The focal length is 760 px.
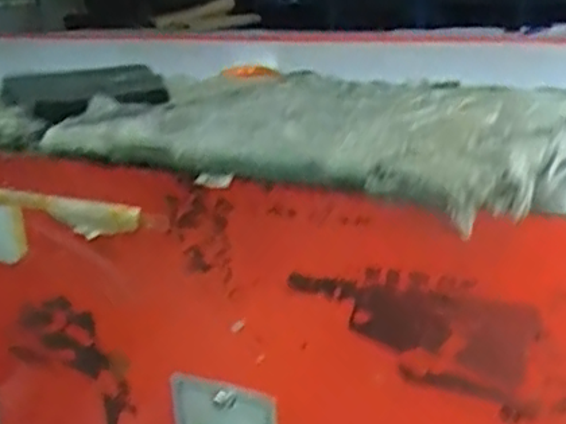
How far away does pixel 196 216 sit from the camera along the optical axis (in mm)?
356

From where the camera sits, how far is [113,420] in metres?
0.436

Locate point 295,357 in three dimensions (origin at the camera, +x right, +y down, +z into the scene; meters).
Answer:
(0.006, 0.068, 0.353)

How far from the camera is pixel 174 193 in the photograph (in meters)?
0.353

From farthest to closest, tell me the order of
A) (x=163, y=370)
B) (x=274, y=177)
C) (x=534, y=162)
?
(x=163, y=370), (x=274, y=177), (x=534, y=162)

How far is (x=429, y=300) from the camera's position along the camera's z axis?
308 millimetres

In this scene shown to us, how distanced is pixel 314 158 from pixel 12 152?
18.9cm

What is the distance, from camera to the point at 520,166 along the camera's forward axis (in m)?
0.268

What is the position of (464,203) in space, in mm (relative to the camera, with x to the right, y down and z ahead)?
(61, -3, 258)

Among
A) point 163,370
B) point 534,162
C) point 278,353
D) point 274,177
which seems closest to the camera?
point 534,162

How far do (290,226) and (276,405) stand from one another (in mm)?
93

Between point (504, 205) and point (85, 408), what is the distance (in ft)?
0.958

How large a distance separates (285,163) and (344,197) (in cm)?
2.8

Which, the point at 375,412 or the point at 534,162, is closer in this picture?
the point at 534,162

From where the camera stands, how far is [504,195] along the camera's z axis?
0.261 meters

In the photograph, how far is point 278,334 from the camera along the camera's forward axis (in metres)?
0.352

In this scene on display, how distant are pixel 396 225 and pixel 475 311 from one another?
4.6 centimetres

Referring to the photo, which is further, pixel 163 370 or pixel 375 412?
pixel 163 370

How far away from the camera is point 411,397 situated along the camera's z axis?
0.326 meters

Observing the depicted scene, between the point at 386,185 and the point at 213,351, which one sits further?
the point at 213,351

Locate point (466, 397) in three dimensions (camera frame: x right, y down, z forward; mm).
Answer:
(75, 76, 313)

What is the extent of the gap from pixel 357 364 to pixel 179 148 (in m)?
0.124

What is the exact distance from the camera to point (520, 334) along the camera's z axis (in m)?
0.292
